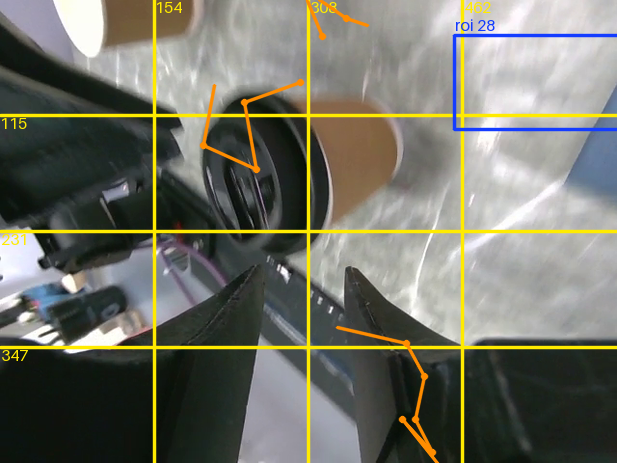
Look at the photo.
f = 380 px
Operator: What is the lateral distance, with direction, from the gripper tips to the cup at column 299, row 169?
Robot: left: 0.2 cm
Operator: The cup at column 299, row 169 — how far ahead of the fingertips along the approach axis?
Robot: 4.5 cm
